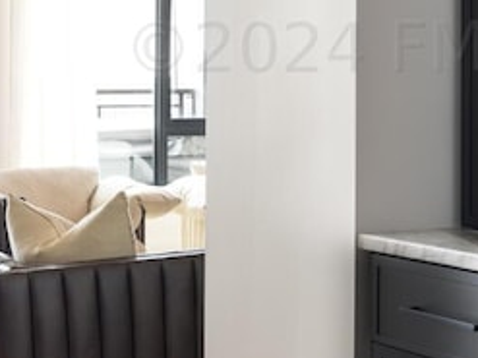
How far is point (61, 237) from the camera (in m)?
4.082
